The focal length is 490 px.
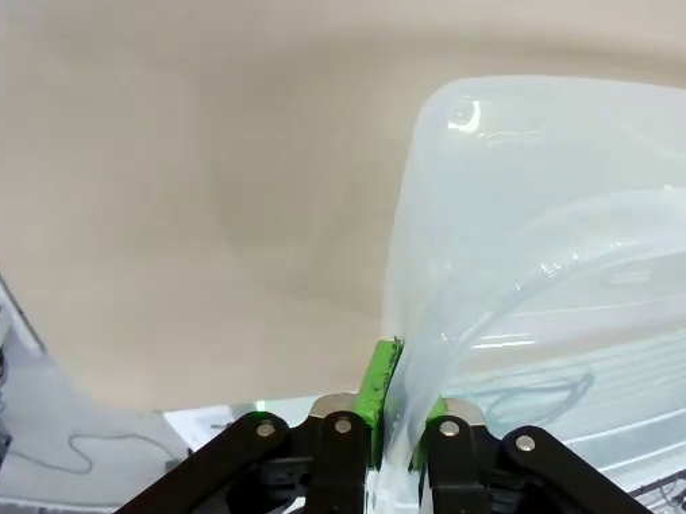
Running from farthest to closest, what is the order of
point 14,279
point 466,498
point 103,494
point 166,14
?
point 103,494 → point 14,279 → point 166,14 → point 466,498

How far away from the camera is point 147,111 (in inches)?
7.15

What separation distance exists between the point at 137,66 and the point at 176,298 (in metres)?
0.125

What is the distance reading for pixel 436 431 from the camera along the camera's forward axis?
0.114 meters

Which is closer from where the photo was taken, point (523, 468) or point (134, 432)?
point (523, 468)

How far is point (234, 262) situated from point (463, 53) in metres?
0.143

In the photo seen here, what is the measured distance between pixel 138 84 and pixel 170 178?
0.045 m

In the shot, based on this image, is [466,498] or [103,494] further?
[103,494]

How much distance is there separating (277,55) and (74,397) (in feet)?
6.557

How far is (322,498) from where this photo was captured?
92mm

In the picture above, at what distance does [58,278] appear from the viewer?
0.764 ft

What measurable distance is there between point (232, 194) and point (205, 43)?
0.069 m

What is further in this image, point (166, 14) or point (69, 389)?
point (69, 389)

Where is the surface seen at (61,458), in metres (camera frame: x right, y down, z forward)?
(-1.446, 1.016, 2.064)

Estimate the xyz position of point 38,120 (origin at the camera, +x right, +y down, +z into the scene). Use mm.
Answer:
(-131, -58, 177)

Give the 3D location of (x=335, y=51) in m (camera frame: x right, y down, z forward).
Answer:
(-0.004, -0.077, 0.174)

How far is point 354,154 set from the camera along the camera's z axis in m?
0.205

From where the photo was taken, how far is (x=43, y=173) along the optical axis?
193mm

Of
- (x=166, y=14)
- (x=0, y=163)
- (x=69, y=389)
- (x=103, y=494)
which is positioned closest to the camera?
(x=166, y=14)

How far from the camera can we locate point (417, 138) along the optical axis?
0.202 m

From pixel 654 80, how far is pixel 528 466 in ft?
0.618

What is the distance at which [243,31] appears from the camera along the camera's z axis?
16.6 cm

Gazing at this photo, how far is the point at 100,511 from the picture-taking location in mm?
2491
